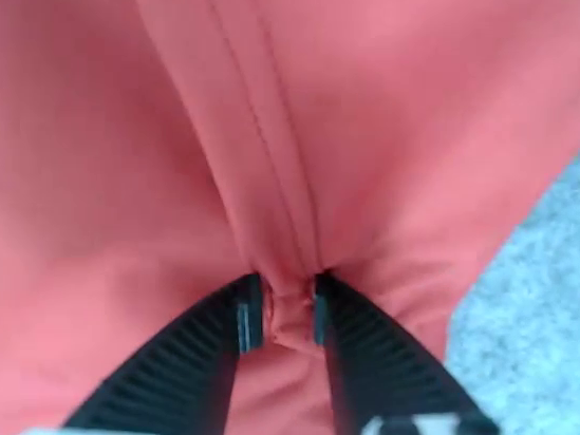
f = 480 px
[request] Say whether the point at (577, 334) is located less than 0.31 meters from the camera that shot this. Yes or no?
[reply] yes
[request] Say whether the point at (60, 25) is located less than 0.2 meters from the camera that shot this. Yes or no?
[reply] yes
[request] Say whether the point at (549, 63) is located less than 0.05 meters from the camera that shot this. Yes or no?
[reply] no
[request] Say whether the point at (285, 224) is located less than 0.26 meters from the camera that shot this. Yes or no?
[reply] yes
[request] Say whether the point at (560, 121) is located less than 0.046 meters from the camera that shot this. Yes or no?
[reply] no
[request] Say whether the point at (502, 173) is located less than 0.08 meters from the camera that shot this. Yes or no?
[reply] no
